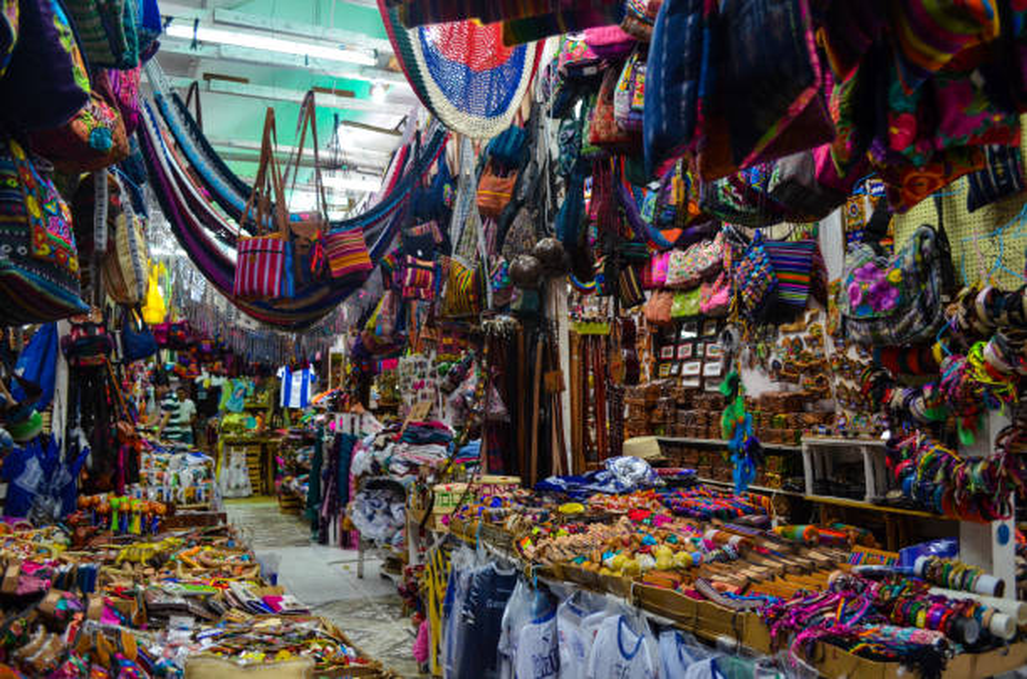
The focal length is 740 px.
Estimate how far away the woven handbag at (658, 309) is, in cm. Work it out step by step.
Edges: (658, 290), (658, 324)
Physical span ≈ 32.8 cm
Span in pixels = 324 - 290 = 34 px
Distance from the camera = focal length × physical span / span in pixels = 740 × 32.8 / 34 = 713.9 cm
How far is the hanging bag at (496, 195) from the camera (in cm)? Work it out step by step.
Edges: (499, 168), (487, 217)
Physical span ≈ 31.9 cm
Span in pixels = √((499 - 487)² + (217 - 168)²) = 50 px
Distance from the camera = focal length × physical span / span in pixels = 740 × 31.9 / 50 = 472.1 cm
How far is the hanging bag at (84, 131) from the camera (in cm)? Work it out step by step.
Edges: (38, 158), (114, 105)
Physical span ≈ 24.2 cm
Span in pixels = √((114 - 38)² + (158 - 105)²) = 93 px
Distance from the camera = focal length × physical span / span in pixels = 740 × 24.2 / 93 = 192.6 cm
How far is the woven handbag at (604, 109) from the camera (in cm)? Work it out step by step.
Edges: (605, 69), (633, 152)
Physical span ≈ 31.8 cm
Span in pixels = √((633 - 605)² + (152 - 69)²) = 88 px
Distance from the camera = focal length × physical span / span in pixels = 740 × 31.8 / 88 = 267.4 cm
